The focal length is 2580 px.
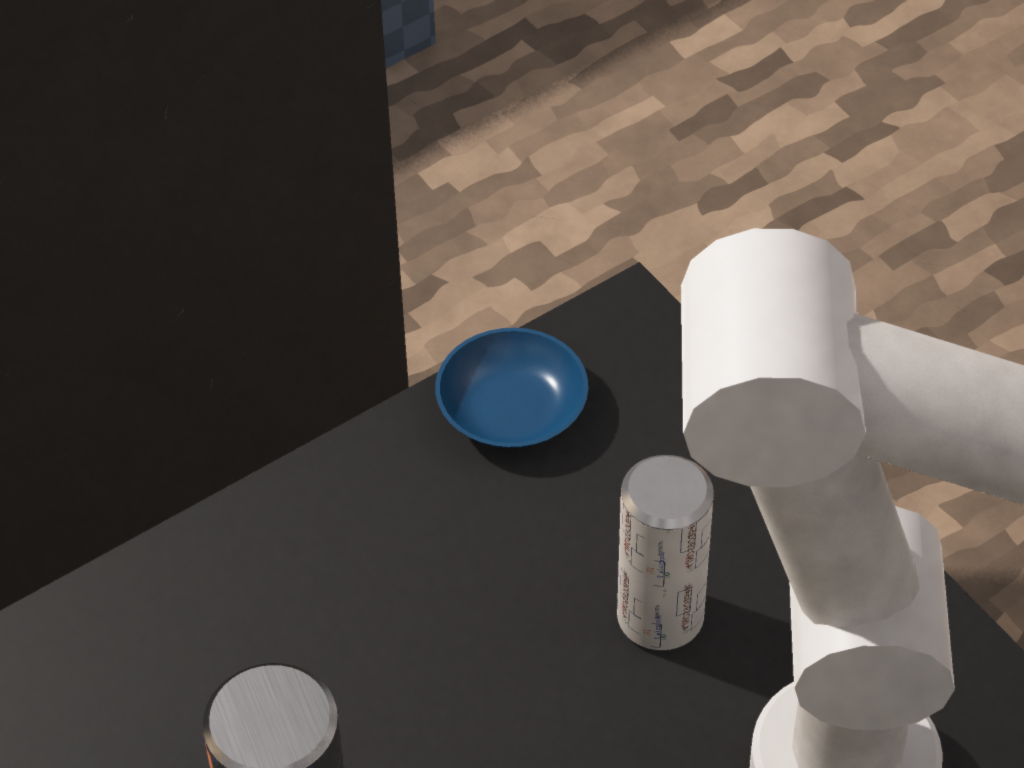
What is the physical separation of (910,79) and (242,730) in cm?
174.9

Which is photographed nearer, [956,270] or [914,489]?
[914,489]

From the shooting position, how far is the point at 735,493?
1.639 meters

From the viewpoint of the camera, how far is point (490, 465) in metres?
1.656

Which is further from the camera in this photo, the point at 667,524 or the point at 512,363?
the point at 512,363

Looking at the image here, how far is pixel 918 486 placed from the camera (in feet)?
8.505

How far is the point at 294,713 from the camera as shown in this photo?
141.3cm

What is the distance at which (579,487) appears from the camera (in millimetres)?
1644

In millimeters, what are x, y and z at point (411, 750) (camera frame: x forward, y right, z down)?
(1524, -59, 217)

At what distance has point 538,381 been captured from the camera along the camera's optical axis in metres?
1.694

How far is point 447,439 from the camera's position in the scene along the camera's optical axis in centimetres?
167.0

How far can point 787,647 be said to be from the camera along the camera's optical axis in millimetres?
1566

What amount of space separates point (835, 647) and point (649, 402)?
1.280 feet

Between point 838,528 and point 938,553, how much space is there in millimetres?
134

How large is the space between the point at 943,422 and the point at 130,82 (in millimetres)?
855

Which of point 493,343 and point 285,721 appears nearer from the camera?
point 285,721

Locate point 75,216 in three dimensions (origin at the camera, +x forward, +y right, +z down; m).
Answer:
(1.917, -0.325, -0.125)
